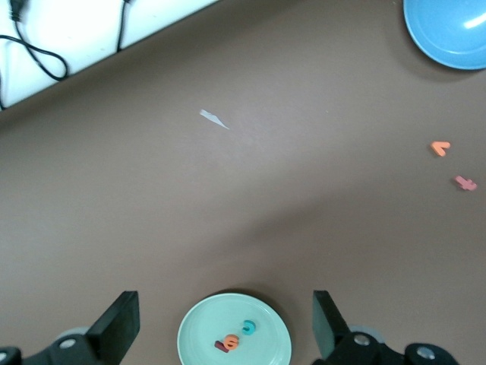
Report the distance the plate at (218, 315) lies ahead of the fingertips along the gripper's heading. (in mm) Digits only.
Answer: 337
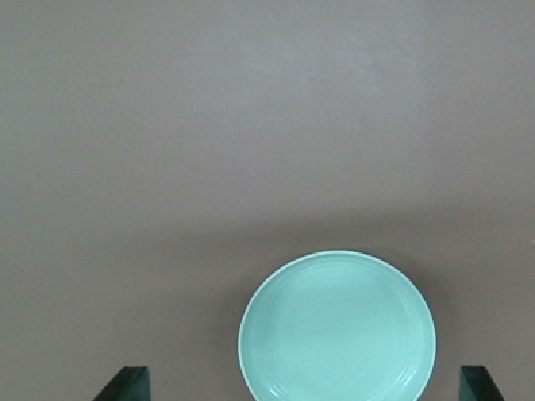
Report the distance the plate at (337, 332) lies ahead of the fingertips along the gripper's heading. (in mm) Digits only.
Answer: 365
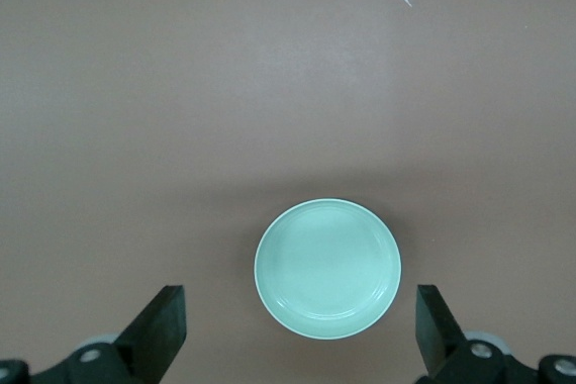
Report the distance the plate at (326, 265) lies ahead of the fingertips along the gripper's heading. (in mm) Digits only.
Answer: 369
